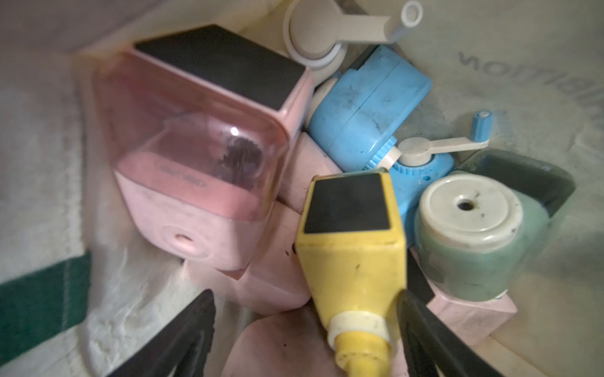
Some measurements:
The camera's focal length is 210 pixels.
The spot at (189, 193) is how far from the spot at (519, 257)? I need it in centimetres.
~17.4 cm
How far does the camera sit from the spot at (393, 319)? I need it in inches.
Looks like 3.9 in.
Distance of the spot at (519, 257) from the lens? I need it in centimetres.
Depth: 12.1 cm.
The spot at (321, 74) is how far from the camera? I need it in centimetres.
Roughly 13.5 cm from the viewpoint.
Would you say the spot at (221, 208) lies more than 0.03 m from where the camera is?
Yes
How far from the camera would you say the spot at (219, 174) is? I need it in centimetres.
7.2 cm, roughly.
